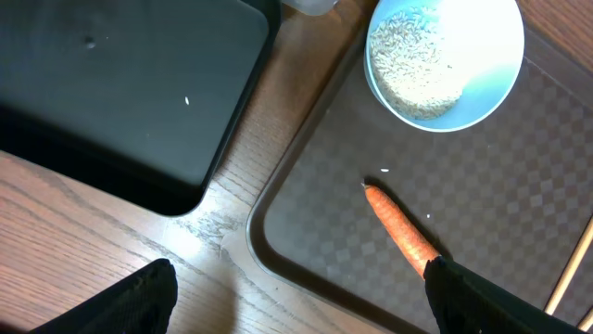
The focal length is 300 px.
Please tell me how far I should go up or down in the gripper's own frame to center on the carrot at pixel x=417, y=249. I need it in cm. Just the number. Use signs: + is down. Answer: +11.0
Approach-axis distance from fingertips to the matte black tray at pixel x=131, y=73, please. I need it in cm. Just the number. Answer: 18.5
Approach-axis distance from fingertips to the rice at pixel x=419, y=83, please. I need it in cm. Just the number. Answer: 18.4
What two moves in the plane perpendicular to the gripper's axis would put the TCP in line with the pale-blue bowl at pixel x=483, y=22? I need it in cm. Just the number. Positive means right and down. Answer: +14.6, -7.2
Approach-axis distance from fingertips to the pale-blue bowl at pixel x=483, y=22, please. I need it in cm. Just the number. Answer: 19.3
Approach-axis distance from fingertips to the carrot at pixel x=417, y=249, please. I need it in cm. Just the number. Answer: 13.7
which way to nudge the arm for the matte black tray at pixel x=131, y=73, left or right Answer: left
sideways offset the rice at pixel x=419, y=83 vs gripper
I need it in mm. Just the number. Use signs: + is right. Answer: +100
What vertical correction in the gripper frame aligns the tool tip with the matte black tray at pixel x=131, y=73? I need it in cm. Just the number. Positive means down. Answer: -3.3
